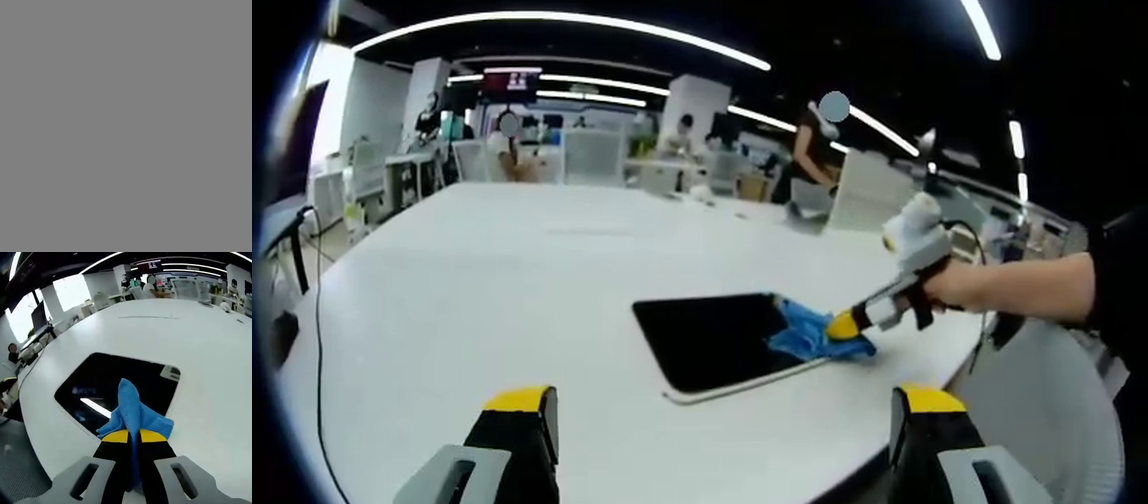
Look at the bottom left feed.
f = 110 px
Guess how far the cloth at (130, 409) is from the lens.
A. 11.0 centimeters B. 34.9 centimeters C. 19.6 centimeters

A

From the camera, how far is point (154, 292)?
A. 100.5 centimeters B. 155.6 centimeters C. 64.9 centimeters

B

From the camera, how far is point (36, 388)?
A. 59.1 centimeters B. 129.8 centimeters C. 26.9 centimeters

C

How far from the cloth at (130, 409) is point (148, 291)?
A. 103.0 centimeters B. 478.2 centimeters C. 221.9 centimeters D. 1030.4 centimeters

C

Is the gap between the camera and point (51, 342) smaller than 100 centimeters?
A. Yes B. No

A

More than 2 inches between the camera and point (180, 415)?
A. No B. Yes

B

